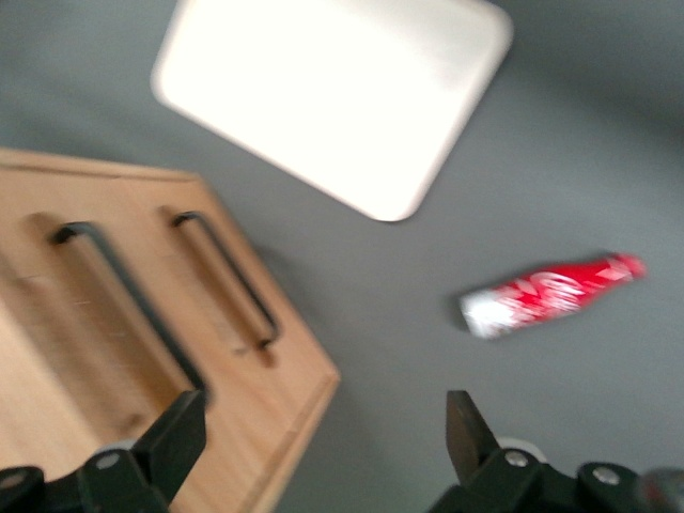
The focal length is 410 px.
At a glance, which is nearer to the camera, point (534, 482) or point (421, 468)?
point (534, 482)

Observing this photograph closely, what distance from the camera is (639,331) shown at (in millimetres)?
479

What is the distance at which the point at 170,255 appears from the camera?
38.9 cm

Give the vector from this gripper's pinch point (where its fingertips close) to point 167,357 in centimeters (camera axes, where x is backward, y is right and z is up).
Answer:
(-15.3, -12.5, -2.2)

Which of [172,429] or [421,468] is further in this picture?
[421,468]

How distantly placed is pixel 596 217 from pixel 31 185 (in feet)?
1.790

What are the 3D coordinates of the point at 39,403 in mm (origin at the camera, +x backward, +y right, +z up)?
(-233, -175, -84)

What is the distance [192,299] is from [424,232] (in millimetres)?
284

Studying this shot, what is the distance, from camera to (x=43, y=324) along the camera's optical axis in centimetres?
24.8

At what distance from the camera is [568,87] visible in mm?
456

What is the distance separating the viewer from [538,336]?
0.504 meters

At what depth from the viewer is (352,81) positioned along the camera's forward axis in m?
0.503

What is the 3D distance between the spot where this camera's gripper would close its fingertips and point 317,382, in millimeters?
356

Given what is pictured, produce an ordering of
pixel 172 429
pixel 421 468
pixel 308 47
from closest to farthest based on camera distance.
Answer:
1. pixel 172 429
2. pixel 308 47
3. pixel 421 468

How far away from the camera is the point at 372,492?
0.585 metres

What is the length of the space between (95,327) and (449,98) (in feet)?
1.401

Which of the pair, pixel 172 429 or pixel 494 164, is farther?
pixel 494 164

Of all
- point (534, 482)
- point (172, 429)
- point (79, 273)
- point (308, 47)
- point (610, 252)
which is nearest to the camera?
point (534, 482)

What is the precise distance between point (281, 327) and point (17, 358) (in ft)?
0.947

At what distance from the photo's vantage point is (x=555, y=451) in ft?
1.712

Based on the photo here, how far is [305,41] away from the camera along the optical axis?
0.507 metres

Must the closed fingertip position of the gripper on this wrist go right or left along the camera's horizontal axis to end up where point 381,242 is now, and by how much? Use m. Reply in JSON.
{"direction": "right", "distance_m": 0.053}

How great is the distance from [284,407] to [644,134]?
48.4 cm

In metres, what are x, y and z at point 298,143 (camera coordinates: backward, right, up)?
(-0.527, -0.062, 0.145)

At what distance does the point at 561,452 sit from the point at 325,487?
328 millimetres

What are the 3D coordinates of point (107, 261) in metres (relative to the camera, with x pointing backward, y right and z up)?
(-0.304, -0.178, -0.003)

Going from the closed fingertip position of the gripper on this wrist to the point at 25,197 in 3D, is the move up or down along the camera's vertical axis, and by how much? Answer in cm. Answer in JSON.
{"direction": "up", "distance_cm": 9.5}
